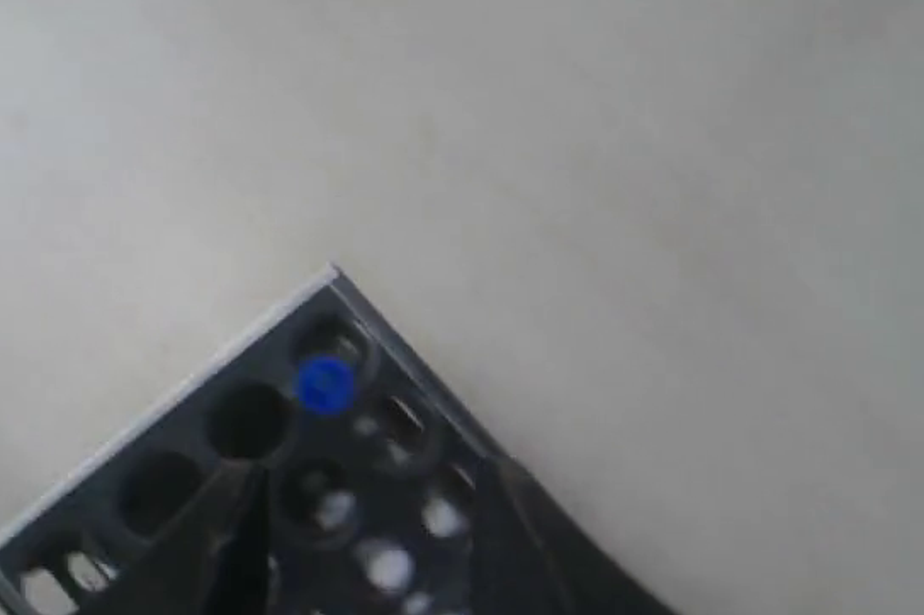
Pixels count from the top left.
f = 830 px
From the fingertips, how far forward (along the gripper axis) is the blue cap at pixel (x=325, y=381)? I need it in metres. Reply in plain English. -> In the pointing direction, the distance still to close between the jaws and the blue cap at pixel (x=325, y=381) is 0.049 metres.
